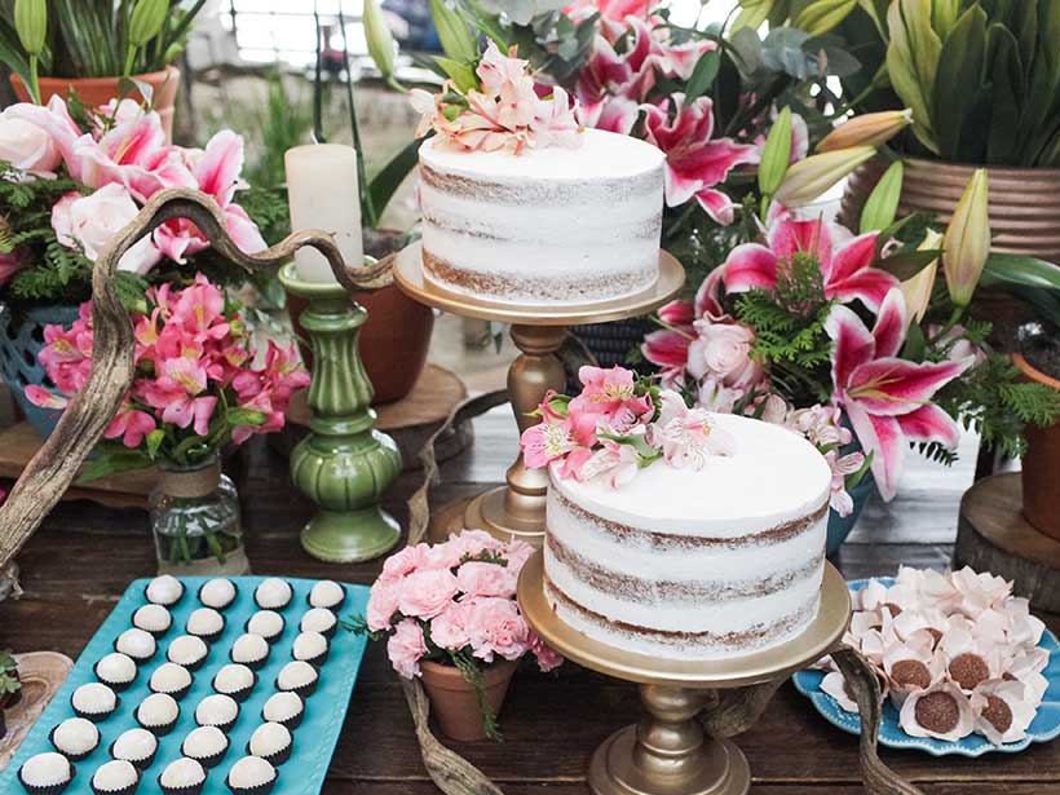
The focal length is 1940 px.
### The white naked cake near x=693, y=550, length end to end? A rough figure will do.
Maybe 0.2 metres.

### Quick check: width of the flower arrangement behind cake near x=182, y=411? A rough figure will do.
About 0.2 metres, judging by the image.

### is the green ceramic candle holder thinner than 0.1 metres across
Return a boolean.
True

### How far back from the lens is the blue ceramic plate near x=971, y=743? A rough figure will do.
I'd say 1.4 metres.

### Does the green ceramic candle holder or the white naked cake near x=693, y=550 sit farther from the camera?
That's the green ceramic candle holder.

